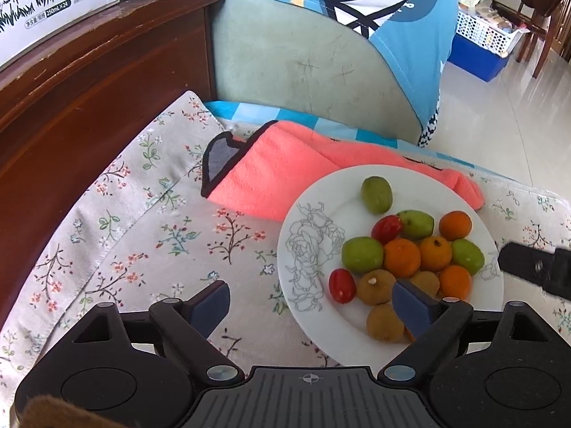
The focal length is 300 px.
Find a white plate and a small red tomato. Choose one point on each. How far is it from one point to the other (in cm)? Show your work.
White plate: at (330, 214), depth ≈ 26.8 cm
Small red tomato: at (342, 282), depth ≈ 21.9 cm
Offset across the image ≈ 5.0 cm
Depth offset = 26.8 − 21.9 = 4.9 cm
Total distance = √(offset across the image² + depth offset²) = √(5.0² + 4.9²) = 7.0 cm
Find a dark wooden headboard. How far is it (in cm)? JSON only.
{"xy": [64, 109], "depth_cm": 18.8}
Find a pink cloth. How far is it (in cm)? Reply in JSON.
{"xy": [290, 157], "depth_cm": 29.4}
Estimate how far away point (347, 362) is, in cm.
18.8
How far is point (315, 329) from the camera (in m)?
0.201
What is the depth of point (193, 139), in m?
0.338
